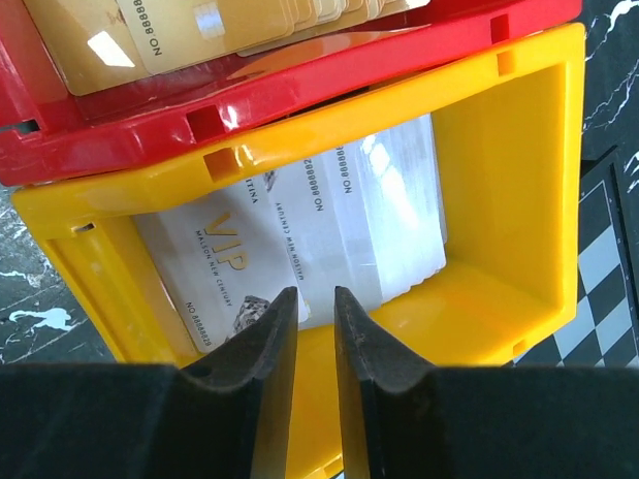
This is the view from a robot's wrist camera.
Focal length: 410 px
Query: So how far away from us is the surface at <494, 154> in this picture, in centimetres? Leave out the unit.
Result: 16.3
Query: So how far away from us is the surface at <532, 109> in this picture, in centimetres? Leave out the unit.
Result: 14.2
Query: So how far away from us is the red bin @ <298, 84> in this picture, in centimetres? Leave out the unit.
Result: 9.9
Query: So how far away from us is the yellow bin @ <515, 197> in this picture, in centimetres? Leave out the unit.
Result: 16.3
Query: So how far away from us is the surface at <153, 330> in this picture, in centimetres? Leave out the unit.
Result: 13.4
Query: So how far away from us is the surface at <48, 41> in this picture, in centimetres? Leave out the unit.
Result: 12.8
